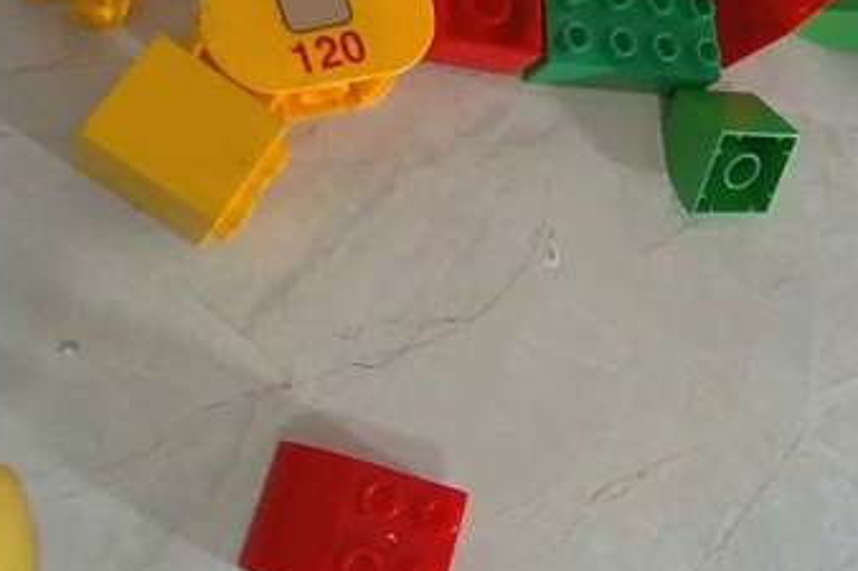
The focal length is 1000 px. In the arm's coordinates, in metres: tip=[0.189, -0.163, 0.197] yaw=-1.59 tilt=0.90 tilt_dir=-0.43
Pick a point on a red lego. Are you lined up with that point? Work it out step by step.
Red lego: pixel (346, 529)
Spot straight below the gripper: (202, 509)
Gap right in the picture ~ 0.032 m
Gap up in the picture ~ -0.004 m
Picture right, in the arm's axes = (cos(yaw), sin(yaw)) = (cos(-1.59), sin(-1.59)) = (-0.019, -1.000)
Picture up, in the arm's axes = (-sin(yaw), cos(yaw)) = (1.000, -0.019)
Move = gap right * picture right + gap up * picture up = 0.032 * (-0.019, -1.000) + (-0.004) * (1.000, -0.019) = (-0.005, -0.032) m
New position = tip + move = (0.189, -0.163) + (-0.005, -0.032) = (0.184, -0.195) m
Distance to move = sqrt((-0.005)**2 + (-0.032)**2) = 0.032 m
Lined up (within 0.02 m)? 0.032 >= 0.02, so no
